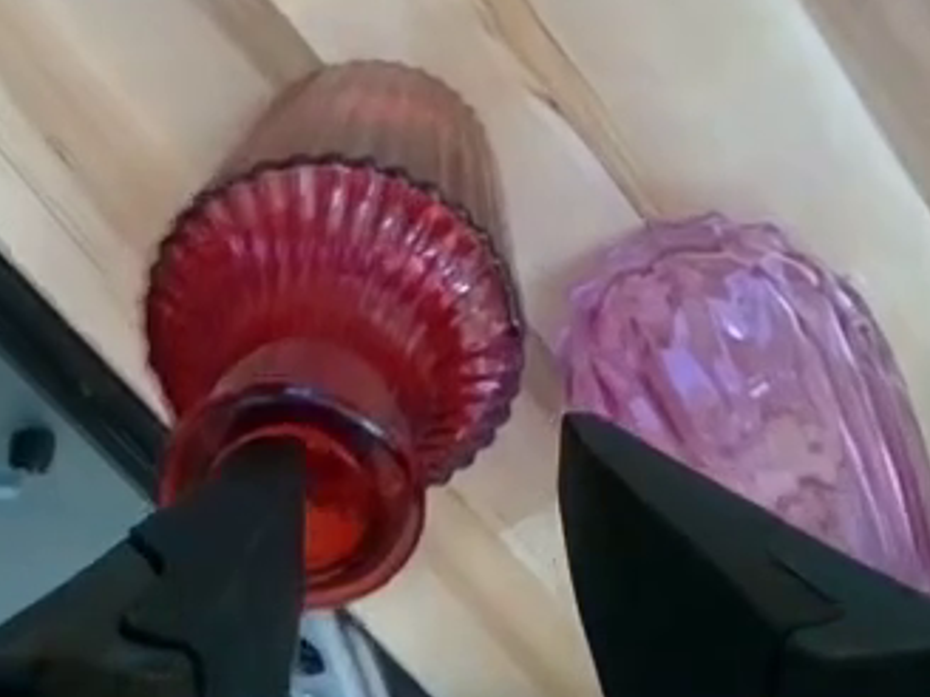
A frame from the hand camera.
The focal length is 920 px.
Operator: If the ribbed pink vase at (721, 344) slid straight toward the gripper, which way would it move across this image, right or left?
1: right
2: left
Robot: 2
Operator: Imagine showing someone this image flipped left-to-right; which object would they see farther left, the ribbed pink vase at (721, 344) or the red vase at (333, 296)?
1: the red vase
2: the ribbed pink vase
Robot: 2
